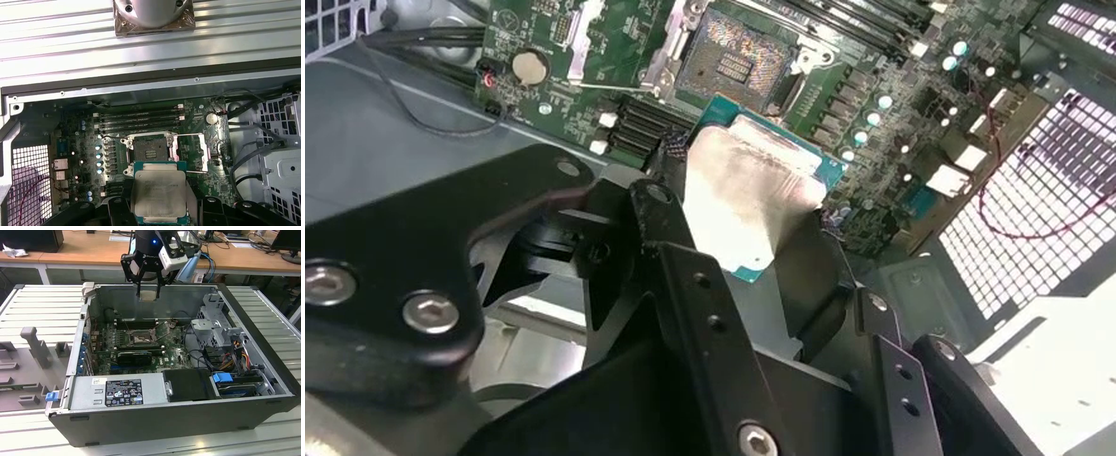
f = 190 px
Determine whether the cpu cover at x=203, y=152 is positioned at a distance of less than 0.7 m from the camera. yes
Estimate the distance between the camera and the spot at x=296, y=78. Looks like 0.260 m.
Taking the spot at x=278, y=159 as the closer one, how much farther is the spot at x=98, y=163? Around 0.077 m deeper.
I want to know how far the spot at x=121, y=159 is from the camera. I'd estimate 0.330 m.
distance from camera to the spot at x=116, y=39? I'd say 0.373 m.
